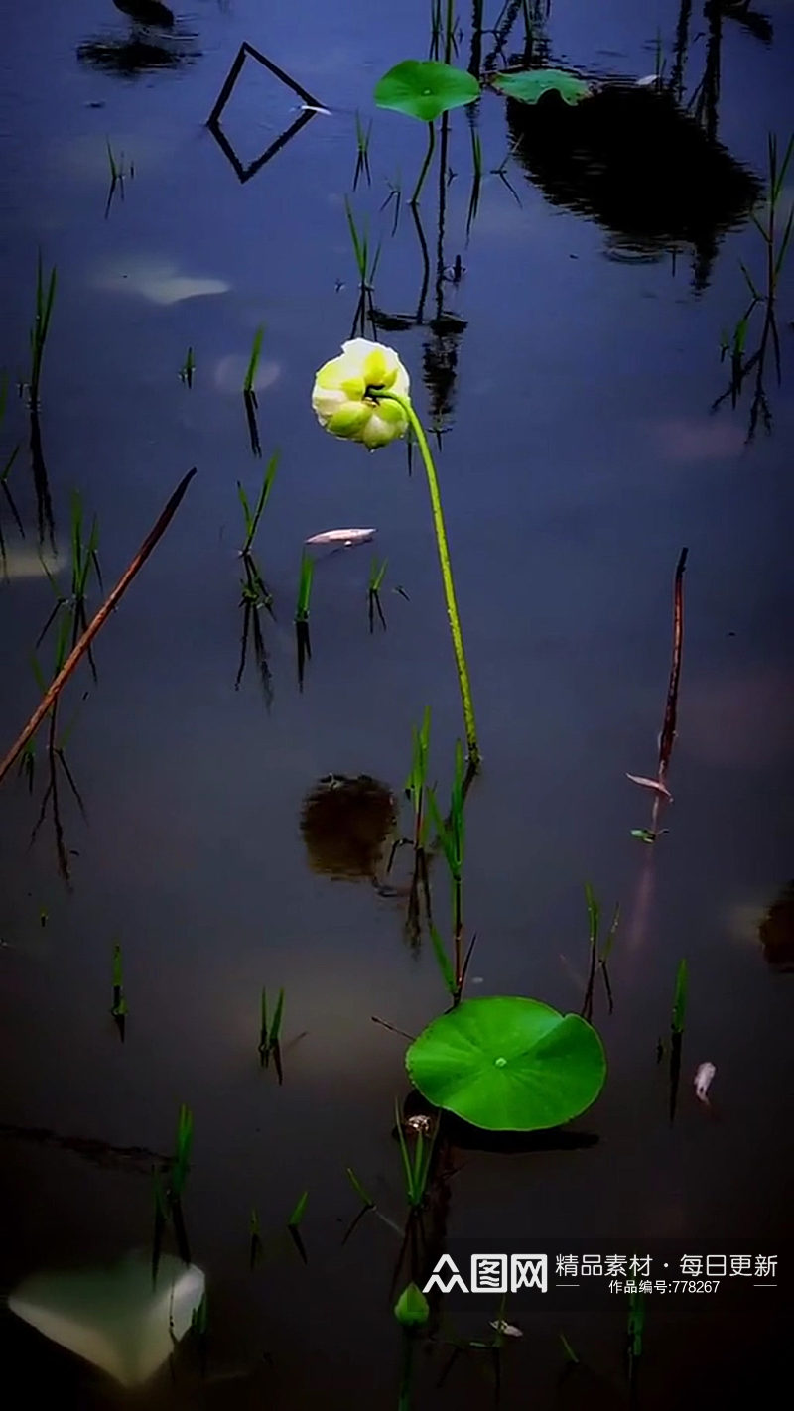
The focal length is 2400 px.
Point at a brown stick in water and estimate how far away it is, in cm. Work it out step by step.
Location: (673, 671)
Edge pixels: (662, 781), (684, 549)
Size in pixels = √((684 − 662)² + (781 − 549)²) = 233 px
Real size ≈ 30.3 cm
Depth = focal length × real size ÷ size in pixels = 2400 × 30.3 ÷ 233 = 312.1 cm
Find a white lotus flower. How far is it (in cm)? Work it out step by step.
Location: (355, 393)
Edge pixels: (355, 338), (370, 448)
Size in pixels = √((370 − 355)² + (448 − 338)²) = 111 px
Real size ≈ 14.6 cm
Depth = focal length × real size ÷ size in pixels = 2400 × 14.6 ÷ 111 = 315.7 cm
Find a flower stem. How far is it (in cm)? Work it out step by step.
Location: (446, 569)
Edge pixels: (406, 397), (476, 766)
Size in pixels = √((476 − 406)² + (766 − 397)²) = 376 px
Real size ≈ 49.6 cm
Depth = focal length × real size ÷ size in pixels = 2400 × 49.6 ÷ 376 = 316.6 cm
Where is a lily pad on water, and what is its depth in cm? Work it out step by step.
Location: (508, 1064)
Edge pixels: (405, 1057), (605, 1070)
Size in pixels = √((605 − 405)² + (1070 − 1057)²) = 200 px
Real size ≈ 22.5 cm
Depth = focal length × real size ÷ size in pixels = 2400 × 22.5 ÷ 200 = 270.0 cm
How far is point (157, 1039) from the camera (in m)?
2.77
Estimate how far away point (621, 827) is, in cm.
307.4
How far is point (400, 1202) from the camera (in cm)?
261.4
